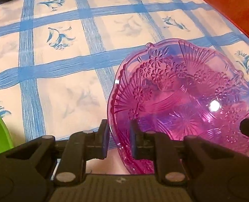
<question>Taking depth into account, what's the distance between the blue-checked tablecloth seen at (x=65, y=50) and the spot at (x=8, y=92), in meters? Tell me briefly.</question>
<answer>It comes to 0.109 m.</answer>
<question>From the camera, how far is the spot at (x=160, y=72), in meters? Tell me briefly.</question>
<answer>About 0.215 m.</answer>
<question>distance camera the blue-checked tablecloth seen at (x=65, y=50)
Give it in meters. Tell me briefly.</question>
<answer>It's 0.269 m away.</answer>
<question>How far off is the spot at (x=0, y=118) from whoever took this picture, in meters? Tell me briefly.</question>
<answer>Somewhere near 0.132 m.</answer>
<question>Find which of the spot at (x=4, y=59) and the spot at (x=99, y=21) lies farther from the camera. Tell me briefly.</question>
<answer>The spot at (x=99, y=21), by depth.</answer>
